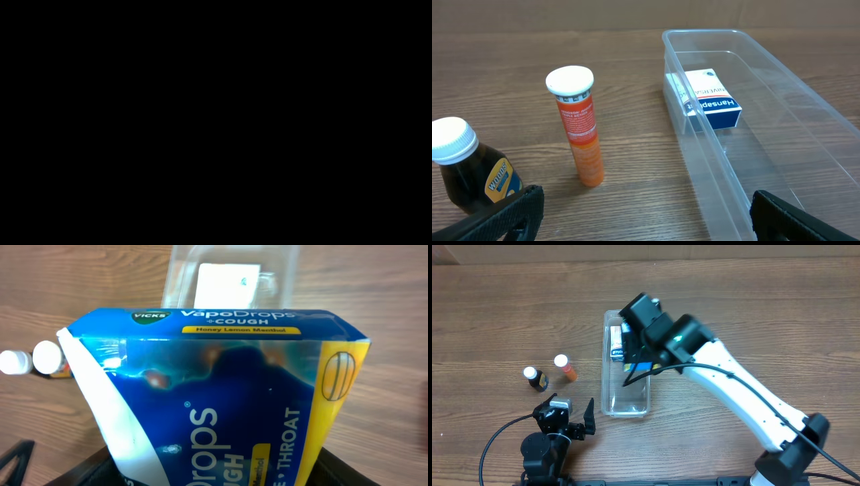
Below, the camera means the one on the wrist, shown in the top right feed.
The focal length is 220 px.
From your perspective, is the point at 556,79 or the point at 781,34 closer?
the point at 556,79

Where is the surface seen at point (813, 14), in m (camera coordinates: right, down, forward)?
(0.476, -0.305, 0.618)

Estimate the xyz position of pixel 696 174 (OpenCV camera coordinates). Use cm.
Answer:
(5.4, 5.8, 23.8)

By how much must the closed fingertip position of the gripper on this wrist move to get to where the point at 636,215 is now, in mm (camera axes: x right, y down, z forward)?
(-10, 63, 128)

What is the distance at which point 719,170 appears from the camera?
16.4cm

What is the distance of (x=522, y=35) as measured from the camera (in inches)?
20.11

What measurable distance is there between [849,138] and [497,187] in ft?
1.045

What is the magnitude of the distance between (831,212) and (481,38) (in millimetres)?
691

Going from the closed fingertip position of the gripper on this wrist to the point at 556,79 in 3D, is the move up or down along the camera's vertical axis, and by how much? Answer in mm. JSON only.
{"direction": "up", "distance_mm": 64}

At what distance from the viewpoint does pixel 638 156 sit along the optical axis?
27.7cm

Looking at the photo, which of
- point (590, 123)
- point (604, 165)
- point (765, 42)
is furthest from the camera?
point (765, 42)

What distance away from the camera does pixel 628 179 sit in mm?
252

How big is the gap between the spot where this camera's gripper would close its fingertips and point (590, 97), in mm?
96

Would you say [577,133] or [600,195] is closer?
[577,133]

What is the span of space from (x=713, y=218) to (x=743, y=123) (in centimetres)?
17.7

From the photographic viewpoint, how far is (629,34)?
0.539 metres

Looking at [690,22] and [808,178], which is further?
[690,22]

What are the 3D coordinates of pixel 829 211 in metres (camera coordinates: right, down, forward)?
(0.186, 0.092, 0.219)

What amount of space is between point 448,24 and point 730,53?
619mm

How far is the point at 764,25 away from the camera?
0.619 meters

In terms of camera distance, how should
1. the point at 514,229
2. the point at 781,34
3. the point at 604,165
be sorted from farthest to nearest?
1. the point at 781,34
2. the point at 604,165
3. the point at 514,229

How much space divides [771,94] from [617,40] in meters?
0.363

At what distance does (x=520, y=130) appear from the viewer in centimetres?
29.8

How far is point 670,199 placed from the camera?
9.36 inches

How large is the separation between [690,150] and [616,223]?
110mm

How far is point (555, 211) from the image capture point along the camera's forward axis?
0.222 m

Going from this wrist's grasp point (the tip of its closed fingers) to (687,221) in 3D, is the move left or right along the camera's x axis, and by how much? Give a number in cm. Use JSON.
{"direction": "right", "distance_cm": 4.2}
